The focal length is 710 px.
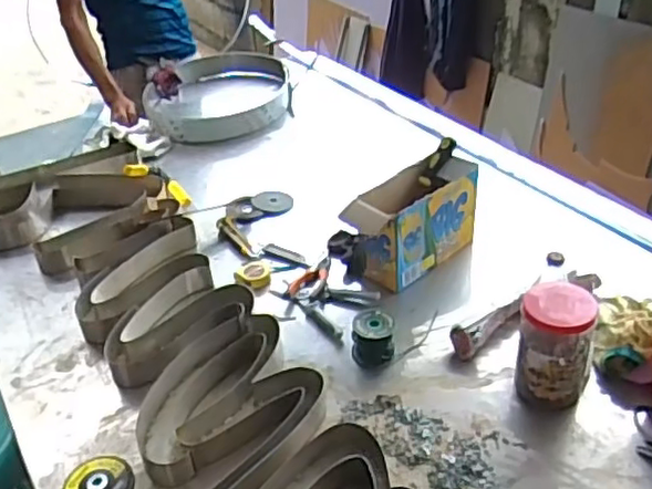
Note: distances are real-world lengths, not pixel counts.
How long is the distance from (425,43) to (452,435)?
2.013 m

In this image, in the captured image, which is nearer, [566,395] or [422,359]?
[566,395]

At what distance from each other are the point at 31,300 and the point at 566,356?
0.985 metres

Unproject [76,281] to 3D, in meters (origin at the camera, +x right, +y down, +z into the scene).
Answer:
(-0.500, 0.074, 1.424)

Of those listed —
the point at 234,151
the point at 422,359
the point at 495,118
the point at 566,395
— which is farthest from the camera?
the point at 495,118

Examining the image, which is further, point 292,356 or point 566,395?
point 292,356

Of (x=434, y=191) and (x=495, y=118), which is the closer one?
(x=434, y=191)

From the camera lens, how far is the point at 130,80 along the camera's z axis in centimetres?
208.3

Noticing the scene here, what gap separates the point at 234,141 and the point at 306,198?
0.289m

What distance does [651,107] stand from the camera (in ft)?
6.783

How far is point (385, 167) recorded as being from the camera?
1.857 m

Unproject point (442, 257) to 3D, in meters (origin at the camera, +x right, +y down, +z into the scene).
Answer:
(0.224, 0.025, 1.371)

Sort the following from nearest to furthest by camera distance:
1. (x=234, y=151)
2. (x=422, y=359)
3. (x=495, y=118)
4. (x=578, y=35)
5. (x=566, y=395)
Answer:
(x=566, y=395) < (x=422, y=359) < (x=234, y=151) < (x=578, y=35) < (x=495, y=118)

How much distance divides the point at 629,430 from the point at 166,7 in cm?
173.9

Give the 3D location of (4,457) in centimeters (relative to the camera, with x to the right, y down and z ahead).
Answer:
(-51.0, 33.8, 112.5)

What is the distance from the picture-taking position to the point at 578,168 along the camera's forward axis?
232.4 cm

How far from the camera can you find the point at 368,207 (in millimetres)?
1223

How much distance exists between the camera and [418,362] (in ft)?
3.808

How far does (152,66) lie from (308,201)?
2.411ft

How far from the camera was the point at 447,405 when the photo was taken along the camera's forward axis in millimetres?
1082

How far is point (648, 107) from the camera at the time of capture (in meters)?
2.073

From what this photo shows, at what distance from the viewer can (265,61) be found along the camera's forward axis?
7.053 feet

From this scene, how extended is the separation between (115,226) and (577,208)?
99.1 centimetres
